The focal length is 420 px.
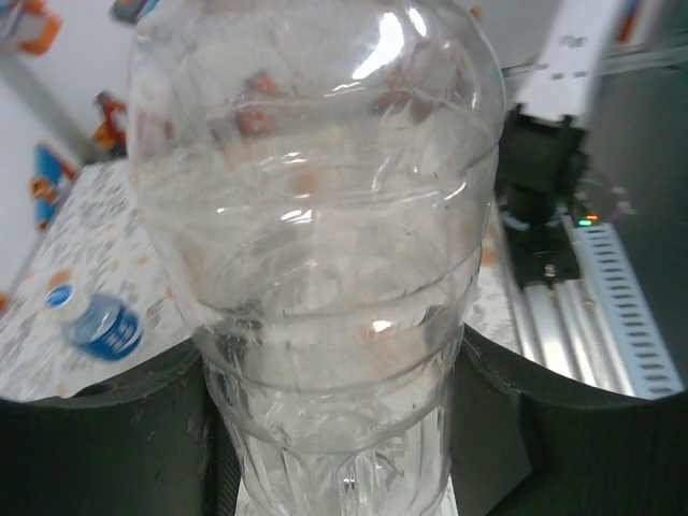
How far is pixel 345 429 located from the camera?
76 mm

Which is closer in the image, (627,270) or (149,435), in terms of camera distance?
(149,435)

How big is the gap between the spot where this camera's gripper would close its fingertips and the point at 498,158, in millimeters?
345

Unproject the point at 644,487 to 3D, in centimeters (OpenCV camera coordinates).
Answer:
(3.1, 2.4, 4.3)

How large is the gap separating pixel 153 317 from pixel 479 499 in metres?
0.54

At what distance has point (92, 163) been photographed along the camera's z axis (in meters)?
0.85

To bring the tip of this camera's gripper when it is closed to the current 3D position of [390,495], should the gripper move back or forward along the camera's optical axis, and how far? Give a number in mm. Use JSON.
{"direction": "back", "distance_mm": 66}

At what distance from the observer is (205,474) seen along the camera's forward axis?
94 mm

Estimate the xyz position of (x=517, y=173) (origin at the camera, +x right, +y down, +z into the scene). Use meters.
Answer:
(0.178, -0.085, 0.420)

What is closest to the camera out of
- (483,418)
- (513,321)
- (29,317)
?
(483,418)

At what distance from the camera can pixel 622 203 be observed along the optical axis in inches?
19.81

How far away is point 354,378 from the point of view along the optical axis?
79 millimetres

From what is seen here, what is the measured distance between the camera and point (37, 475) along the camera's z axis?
0.05 meters

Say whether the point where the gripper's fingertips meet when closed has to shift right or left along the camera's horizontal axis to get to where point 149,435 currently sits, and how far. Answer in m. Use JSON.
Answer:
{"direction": "left", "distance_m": 0.032}

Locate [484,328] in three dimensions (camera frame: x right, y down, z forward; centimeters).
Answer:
(15.4, 7.4, 44.9)

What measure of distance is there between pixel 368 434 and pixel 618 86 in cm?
73.8

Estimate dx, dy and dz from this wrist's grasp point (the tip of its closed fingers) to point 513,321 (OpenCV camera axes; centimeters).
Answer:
(18.4, 4.9, 29.8)

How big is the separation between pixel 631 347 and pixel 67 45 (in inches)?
35.14

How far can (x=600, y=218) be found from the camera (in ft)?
1.63

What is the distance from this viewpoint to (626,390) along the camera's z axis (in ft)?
1.27

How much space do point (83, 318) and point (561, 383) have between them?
43.4cm

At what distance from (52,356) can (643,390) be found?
2.240 feet

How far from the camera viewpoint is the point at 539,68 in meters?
0.38

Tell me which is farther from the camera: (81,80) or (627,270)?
(81,80)

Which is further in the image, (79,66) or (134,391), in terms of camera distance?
(79,66)

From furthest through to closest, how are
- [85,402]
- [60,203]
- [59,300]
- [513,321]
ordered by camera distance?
[60,203], [513,321], [59,300], [85,402]

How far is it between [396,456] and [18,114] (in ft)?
2.97
